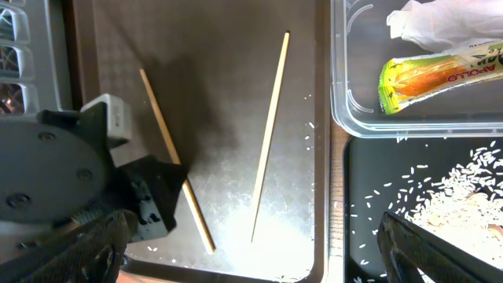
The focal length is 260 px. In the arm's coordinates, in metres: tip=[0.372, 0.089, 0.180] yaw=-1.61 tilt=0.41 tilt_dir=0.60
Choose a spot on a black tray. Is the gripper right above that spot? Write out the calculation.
Black tray: at (380, 159)
Where the gripper would land: (294, 156)
Error right in the picture ≈ 0.086 m
Error up in the picture ≈ 0.000 m
Picture right, in the arm's axes = (cos(yaw), sin(yaw)) = (cos(-1.61), sin(-1.61)) = (-0.039, -0.999)
Picture up, in the arm's axes = (-sin(yaw), cos(yaw)) = (0.999, -0.039)
Move = error right × picture right + error up × picture up = 0.086 × (-0.039, -0.999) + 0.000 × (0.999, -0.039) = (-0.003, -0.086) m
Target = tip + move = (0.372, 0.089) + (-0.003, -0.086) = (0.369, 0.003) m
Distance to move = √((-0.003)² + (-0.086)²) = 0.086 m
Lined up (within 0.02 m)? 0.086 ≥ 0.02, so no
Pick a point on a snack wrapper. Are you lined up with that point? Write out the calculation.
Snack wrapper: at (418, 77)
Where the gripper would land: (294, 156)
Error right in the picture ≈ 0.107 m
Error up in the picture ≈ 0.077 m
Picture right, in the arm's axes = (cos(yaw), sin(yaw)) = (cos(-1.61), sin(-1.61)) = (-0.039, -0.999)
Picture up, in the arm's axes = (-sin(yaw), cos(yaw)) = (0.999, -0.039)
Move = error right × picture right + error up × picture up = 0.107 × (-0.039, -0.999) + 0.077 × (0.999, -0.039) = (0.073, -0.110) m
Target = tip + move = (0.372, 0.089) + (0.073, -0.110) = (0.445, -0.021) m
Distance to move = √(0.073² + (-0.110)²) = 0.132 m
Lined up (within 0.02 m)? 0.132 ≥ 0.02, so no
